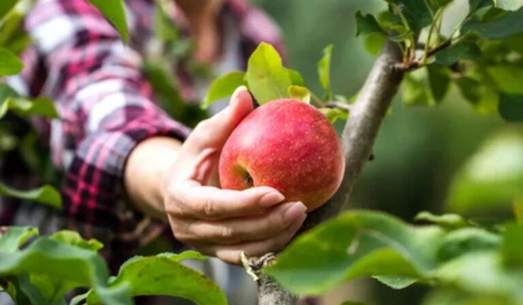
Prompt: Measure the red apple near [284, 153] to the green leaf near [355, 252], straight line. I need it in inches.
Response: It's about 8.2 in.

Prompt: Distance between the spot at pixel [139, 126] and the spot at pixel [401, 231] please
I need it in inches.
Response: Roughly 24.6 in in a straight line.

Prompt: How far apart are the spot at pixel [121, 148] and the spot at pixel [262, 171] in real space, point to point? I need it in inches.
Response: 16.2 in

